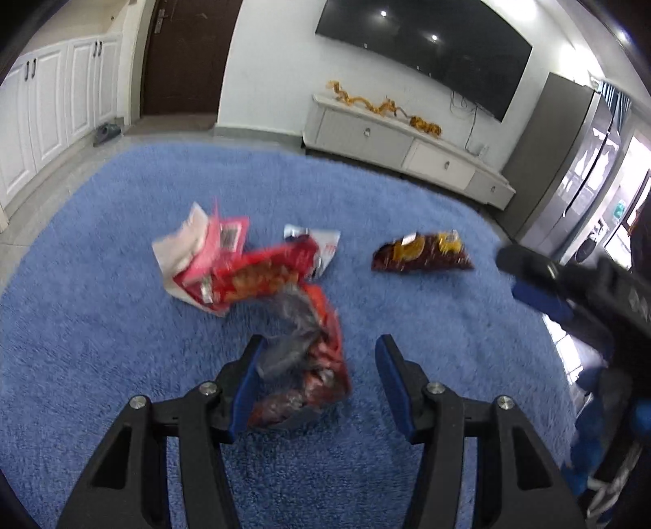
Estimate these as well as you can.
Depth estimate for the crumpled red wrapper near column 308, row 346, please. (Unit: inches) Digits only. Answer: 4.2
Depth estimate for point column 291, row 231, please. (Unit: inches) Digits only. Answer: 7.5
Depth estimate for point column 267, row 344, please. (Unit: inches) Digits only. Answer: 4.3
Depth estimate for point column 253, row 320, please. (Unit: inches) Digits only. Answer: 5.5
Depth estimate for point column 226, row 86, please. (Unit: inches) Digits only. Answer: 46.9
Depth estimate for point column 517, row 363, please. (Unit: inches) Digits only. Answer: 6.7
